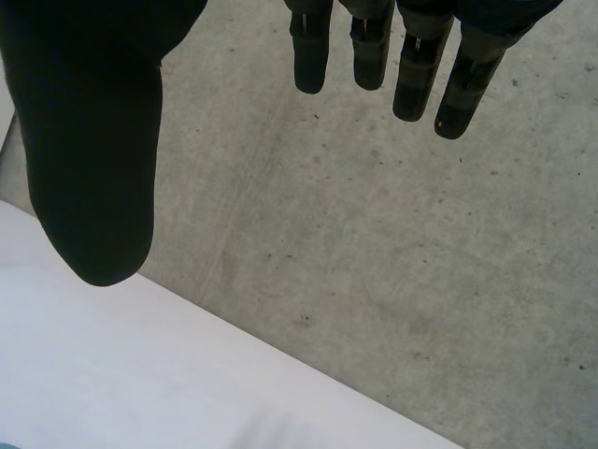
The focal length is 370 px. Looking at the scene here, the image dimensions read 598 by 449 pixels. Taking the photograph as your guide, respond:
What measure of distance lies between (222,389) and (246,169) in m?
0.388

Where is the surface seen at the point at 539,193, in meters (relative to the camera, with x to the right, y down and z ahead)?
(0.400, -0.046, 0.599)

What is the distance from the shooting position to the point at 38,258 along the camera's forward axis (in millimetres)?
639

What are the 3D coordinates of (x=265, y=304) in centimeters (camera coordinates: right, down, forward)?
(-5.7, 15.8, 70.1)

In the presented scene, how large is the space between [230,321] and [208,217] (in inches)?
8.15

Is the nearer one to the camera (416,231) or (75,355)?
(75,355)

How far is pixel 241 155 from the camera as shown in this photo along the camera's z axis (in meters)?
0.714

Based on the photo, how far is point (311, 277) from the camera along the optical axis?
0.683 m

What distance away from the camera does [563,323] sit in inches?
23.32

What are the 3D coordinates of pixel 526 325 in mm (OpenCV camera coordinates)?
(382, 173, 604)

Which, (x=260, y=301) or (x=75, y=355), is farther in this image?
(x=260, y=301)

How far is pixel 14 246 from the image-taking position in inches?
25.40

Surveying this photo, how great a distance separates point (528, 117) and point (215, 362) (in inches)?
25.42

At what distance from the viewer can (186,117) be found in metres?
0.740

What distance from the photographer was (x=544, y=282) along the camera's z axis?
598 millimetres

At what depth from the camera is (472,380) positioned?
0.622 metres

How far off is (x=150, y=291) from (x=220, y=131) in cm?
33.8

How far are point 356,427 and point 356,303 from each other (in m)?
0.198

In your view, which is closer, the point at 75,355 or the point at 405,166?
the point at 75,355

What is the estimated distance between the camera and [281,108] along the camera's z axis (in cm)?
69.6

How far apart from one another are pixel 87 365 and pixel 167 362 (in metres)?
0.107
